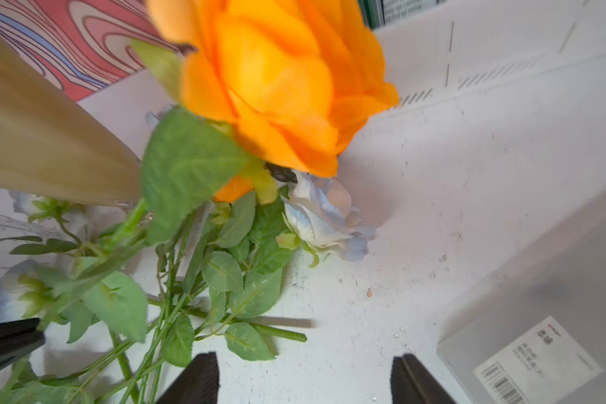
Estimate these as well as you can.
[request] From the camera, which is not to the left of the other, the yellow vase located at column 16, row 137 or the green flower stem located at column 135, row 396?
Options: the yellow vase | the green flower stem
[reply] the green flower stem
[request] Suppose a hand passes sideways just in front of the lens, blocking the green flower stem located at column 135, row 396 later than the yellow vase located at column 16, row 137. From which side, left or right, did it enter?
Options: right | left
[reply] left
